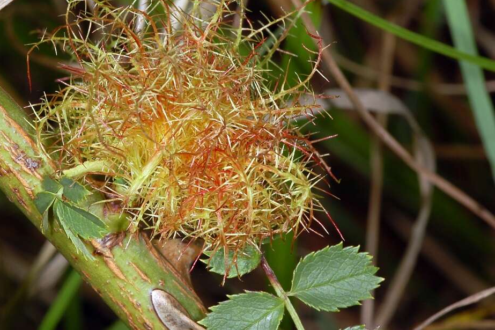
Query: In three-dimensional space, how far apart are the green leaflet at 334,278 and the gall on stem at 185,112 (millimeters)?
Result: 41
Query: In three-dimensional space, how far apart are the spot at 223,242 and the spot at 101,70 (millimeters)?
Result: 37
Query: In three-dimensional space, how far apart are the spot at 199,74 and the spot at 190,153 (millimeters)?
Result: 15
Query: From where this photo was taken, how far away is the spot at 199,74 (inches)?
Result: 6.4
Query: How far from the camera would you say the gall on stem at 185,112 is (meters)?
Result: 0.157
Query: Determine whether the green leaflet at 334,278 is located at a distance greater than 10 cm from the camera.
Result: Yes
